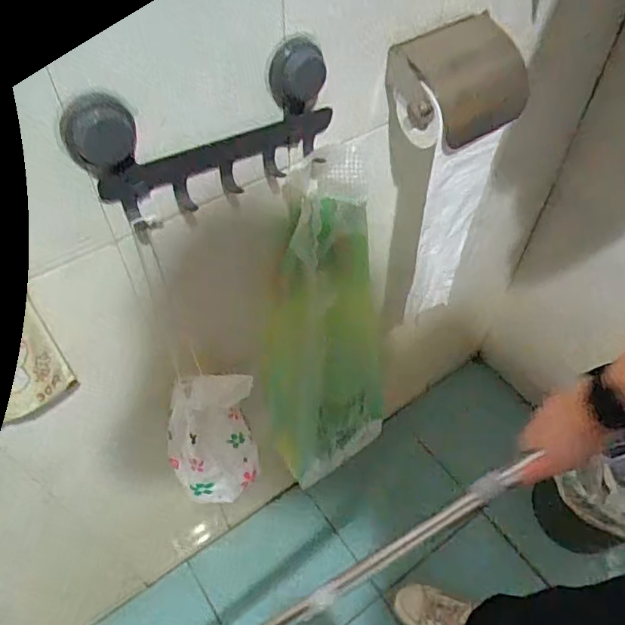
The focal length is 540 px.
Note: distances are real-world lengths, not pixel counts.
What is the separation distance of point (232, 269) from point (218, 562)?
73.2cm

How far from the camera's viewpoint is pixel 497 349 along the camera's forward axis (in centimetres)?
139.5

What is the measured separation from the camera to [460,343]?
1359mm

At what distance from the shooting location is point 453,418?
1.402m

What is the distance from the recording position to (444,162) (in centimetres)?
57.9

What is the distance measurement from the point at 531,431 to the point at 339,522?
0.715m

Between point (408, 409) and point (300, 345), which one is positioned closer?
point (300, 345)

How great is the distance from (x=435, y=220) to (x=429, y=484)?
87.0 centimetres

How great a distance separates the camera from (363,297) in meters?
0.908

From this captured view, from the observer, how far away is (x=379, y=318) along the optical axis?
3.365ft

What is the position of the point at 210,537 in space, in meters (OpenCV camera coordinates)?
(-0.215, 0.474, 1.134)

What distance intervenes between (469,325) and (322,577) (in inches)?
26.38

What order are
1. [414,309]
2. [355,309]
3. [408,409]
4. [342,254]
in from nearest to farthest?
1. [342,254]
2. [414,309]
3. [355,309]
4. [408,409]

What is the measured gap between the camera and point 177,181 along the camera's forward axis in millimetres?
495

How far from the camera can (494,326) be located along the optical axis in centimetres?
134.6

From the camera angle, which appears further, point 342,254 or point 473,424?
point 473,424

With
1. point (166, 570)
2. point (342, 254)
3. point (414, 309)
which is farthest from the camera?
point (166, 570)

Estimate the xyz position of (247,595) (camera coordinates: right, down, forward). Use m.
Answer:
(-0.135, 0.588, 1.119)

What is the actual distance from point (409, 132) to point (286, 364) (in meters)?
0.423

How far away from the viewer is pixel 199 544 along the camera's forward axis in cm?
112.0

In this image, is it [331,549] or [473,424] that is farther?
[473,424]

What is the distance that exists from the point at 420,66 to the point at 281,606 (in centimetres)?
105.2

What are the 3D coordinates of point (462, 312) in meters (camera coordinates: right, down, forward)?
(0.355, 0.001, 1.280)
